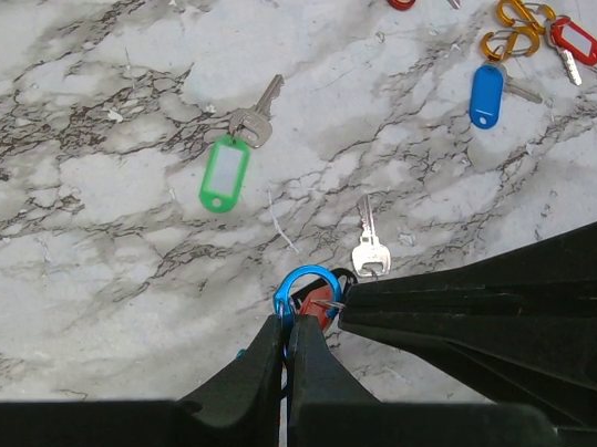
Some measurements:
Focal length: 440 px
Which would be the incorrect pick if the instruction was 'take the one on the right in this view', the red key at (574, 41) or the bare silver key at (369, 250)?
The bare silver key

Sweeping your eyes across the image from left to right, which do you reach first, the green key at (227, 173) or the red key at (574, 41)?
The green key

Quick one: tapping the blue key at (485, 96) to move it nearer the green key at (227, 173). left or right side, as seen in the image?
Right

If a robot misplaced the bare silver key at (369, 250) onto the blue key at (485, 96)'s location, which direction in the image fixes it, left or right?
Left

